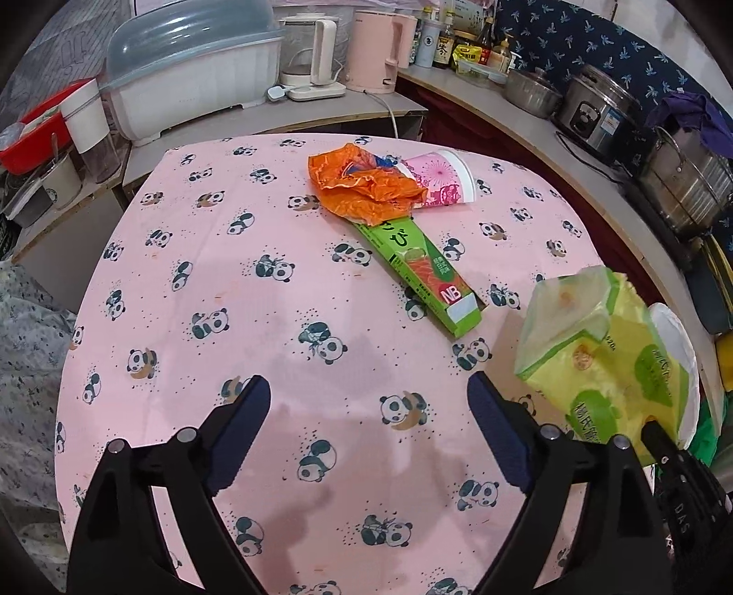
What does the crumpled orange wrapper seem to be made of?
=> Thin plastic film
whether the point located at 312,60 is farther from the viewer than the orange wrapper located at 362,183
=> Yes
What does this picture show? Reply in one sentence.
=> Two dark gripper arms reach over a pink panda-print tablecloth holding a crumpled orange wrapper, a paper cup, a green box and a yellow-green bag, with counters of appliances and cookware behind.
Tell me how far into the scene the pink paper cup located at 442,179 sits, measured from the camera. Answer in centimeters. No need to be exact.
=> Roughly 29 cm
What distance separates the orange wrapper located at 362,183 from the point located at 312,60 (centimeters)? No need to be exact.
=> Roughly 55 cm
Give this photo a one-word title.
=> Kitchen
